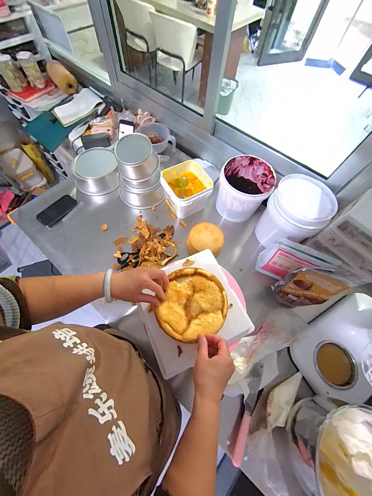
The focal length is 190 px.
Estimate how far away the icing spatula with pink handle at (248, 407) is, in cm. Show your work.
Endpoints: (259, 361), (235, 467)
True size ≈ 30.1 cm
Size in pixels = √((259 - 235)² + (467 - 361)²) = 109 px
Depth = focal length · true size / size in pixels = 190 · 30.1 / 109 = 52.5 cm
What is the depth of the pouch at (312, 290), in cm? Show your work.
Endpoints: (273, 292), (348, 283)
True size ≈ 23.5 cm
Size in pixels = √((348 - 273)² + (292 - 283)²) = 76 px
Depth = focal length · true size / size in pixels = 190 · 23.5 / 76 = 58.8 cm
